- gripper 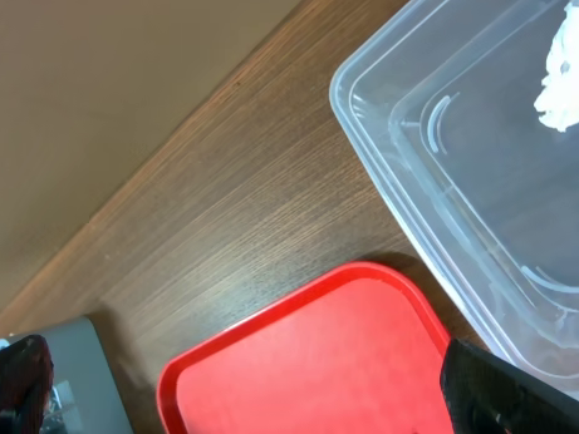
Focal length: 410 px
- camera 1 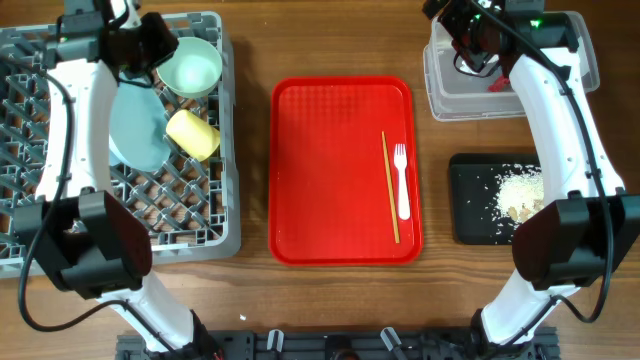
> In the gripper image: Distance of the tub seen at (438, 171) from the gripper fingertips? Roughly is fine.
236 mm in a straight line.
